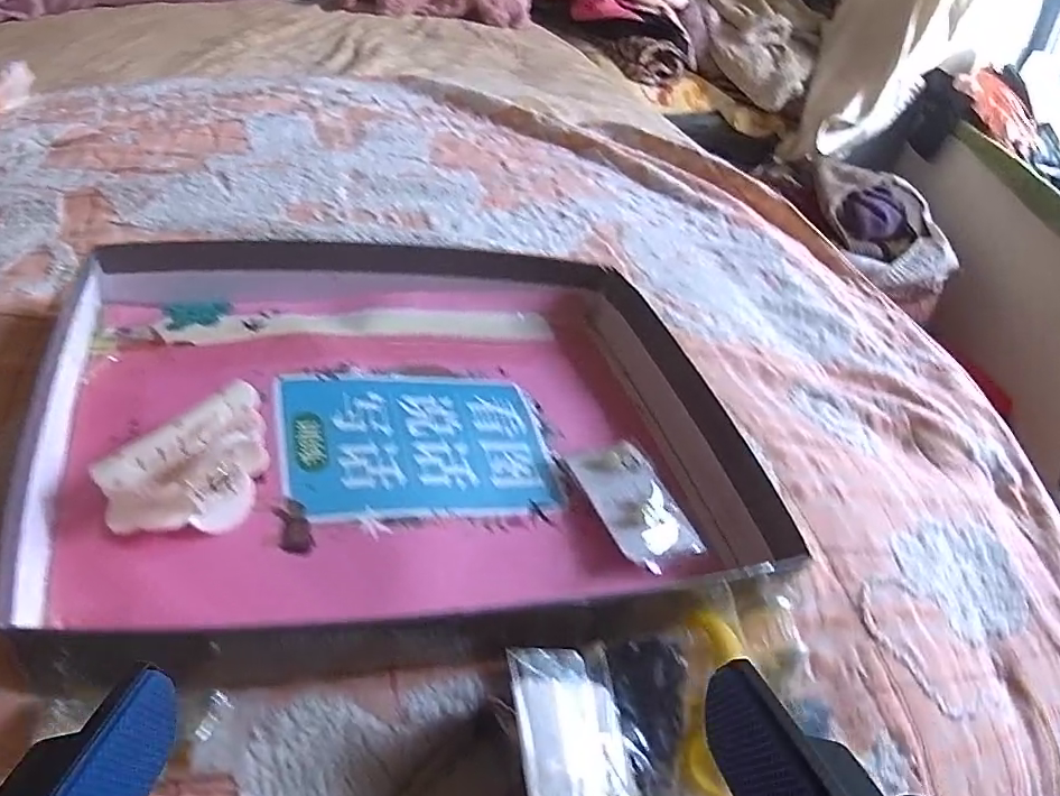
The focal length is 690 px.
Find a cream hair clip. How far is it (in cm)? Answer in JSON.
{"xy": [186, 474], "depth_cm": 23.7}
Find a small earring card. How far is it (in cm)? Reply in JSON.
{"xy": [634, 502], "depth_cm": 29.3}
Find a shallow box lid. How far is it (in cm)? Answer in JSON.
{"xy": [673, 379], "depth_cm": 34.7}
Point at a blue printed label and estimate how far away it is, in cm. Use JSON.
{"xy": [410, 452], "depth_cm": 29.8}
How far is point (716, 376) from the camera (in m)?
0.401
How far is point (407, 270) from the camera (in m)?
0.371
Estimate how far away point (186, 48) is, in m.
0.790
